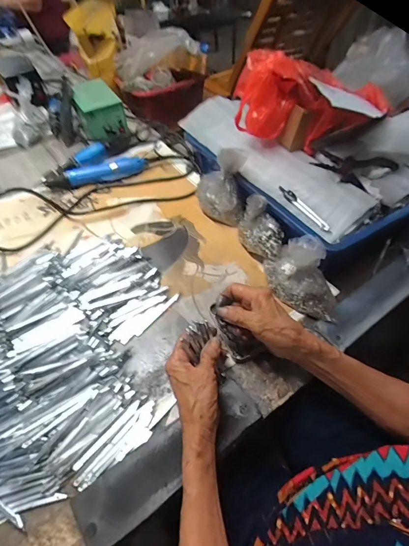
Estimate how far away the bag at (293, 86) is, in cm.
53.8
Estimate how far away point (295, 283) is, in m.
0.422
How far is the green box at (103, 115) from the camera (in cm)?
80.5
